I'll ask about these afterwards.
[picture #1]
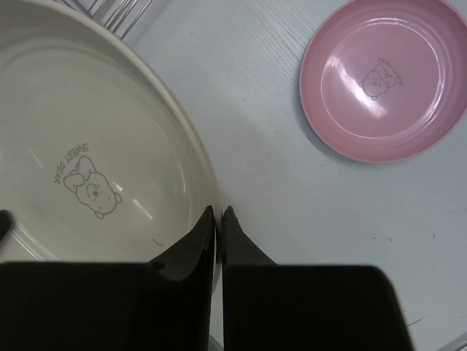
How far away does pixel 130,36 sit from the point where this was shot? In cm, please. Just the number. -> 40.6
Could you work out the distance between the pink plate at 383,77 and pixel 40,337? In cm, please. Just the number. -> 42.3
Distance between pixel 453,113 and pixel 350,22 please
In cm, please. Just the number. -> 16.6
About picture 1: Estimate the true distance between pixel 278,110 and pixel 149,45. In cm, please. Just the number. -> 20.6
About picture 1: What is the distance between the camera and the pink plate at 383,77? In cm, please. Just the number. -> 36.4
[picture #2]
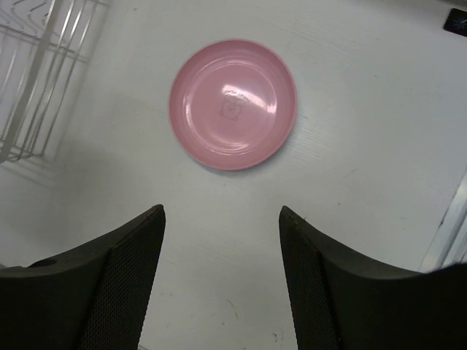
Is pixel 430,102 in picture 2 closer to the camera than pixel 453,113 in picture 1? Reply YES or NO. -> NO
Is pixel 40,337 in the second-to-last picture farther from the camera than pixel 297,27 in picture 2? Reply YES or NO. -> NO
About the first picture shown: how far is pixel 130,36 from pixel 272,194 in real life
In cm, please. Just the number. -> 30.5
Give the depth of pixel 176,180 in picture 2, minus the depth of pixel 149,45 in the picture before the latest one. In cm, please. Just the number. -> 7.8
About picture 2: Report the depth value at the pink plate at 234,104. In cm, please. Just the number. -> 46.1
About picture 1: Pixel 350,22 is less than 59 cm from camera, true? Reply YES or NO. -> YES
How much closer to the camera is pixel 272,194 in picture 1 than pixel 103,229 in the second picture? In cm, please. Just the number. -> 8.8
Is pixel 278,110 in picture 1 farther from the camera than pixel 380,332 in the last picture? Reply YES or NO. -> YES
